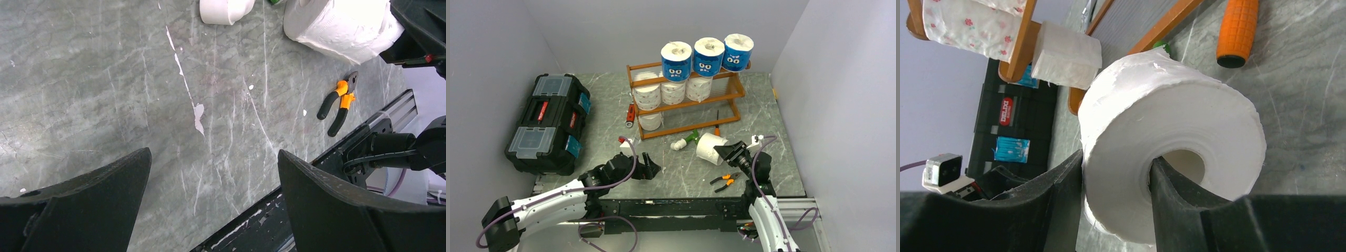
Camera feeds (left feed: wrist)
**Question:** Depth to the point at [252, 51], please. Give it in centimetres.
**Answer:** 29 centimetres from the camera.

**Question:** Say the depth of the point at [405, 49]. Give it in centimetres.
**Answer:** Its depth is about 30 centimetres.

**Question:** 30 centimetres: is the table located at [210, 158] farther than that from the camera?
**Answer:** No

**Question:** What's the range from the camera to the point at [308, 235]? Give it in centimetres.
**Answer:** The depth is 10 centimetres.

**Question:** Compare the depth of the point at [208, 184] and the point at [36, 134]; which is closer to the camera?
**Answer:** I'd say the point at [36, 134].

